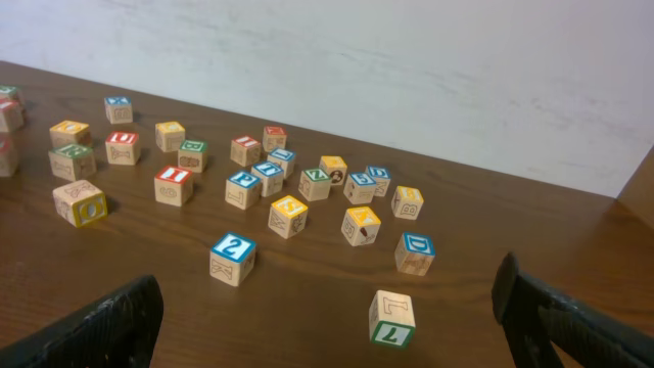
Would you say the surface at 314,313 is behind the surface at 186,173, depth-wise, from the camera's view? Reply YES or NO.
NO.
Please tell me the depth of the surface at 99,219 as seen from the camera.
32.5 cm.
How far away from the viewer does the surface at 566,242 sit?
47.1 cm.
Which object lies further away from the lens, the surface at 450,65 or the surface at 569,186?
The surface at 569,186.
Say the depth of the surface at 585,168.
62.0 cm.
